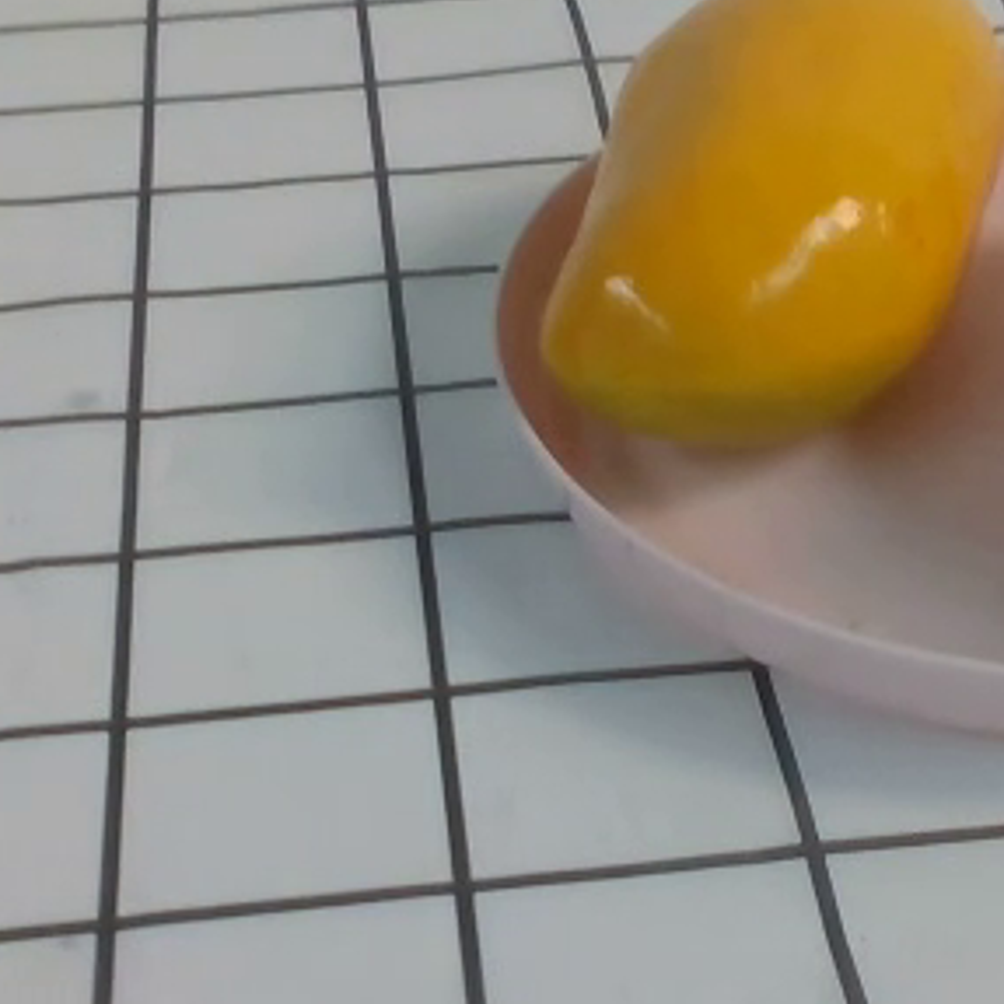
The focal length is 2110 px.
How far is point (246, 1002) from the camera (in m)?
0.275
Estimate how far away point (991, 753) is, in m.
0.301
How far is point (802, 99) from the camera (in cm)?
32.9
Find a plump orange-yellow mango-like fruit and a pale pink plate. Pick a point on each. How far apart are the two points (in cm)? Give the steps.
Plump orange-yellow mango-like fruit: at (802, 152), depth ≈ 32.2 cm
Pale pink plate: at (942, 557), depth ≈ 33.1 cm
Offset across the image ≈ 6.5 cm
Depth offset = 33.1 - 32.2 = 0.9 cm
Straight-line distance = sqrt(offset across the image^2 + depth offset^2) = sqrt(6.5^2 + 0.9^2) = 6.6 cm
